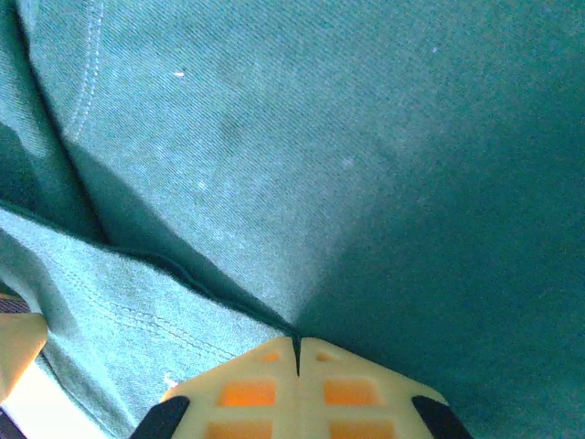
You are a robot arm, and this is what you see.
The depth of the point at (160, 204) is 0.11 metres.
The depth of the point at (364, 214) is 0.07 metres.
From where the picture was taken, the point at (309, 308) is about 0.09 metres away.
The point at (267, 204) is at a depth of 0.08 metres.
In this image, the point at (114, 265) is behind the point at (279, 118) by roughly 0.04 metres.
